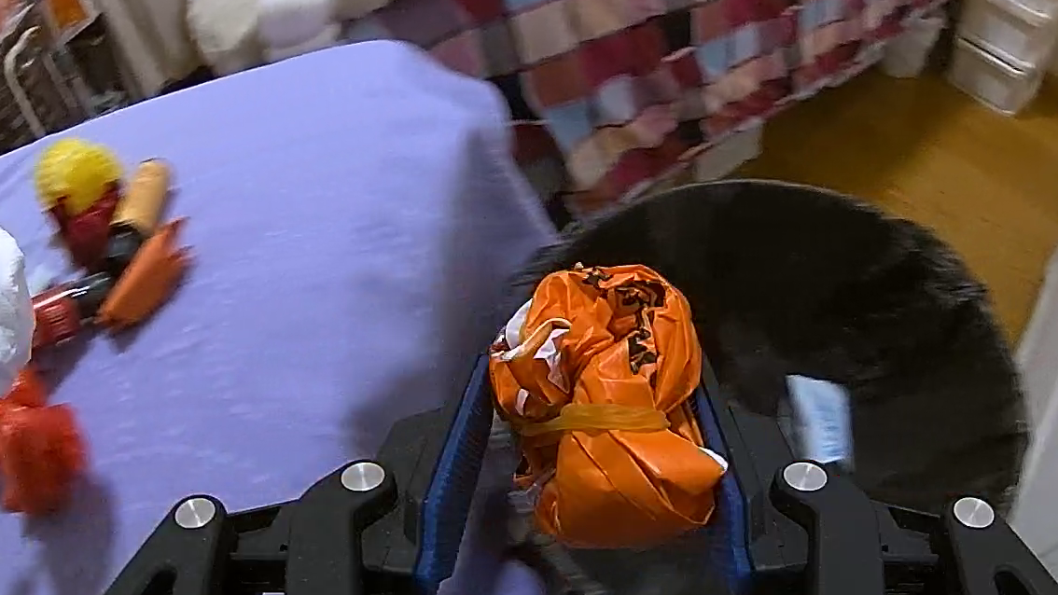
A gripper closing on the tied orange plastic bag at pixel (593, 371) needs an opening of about 3.3 cm.
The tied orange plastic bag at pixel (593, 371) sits 9.2 cm from the camera.
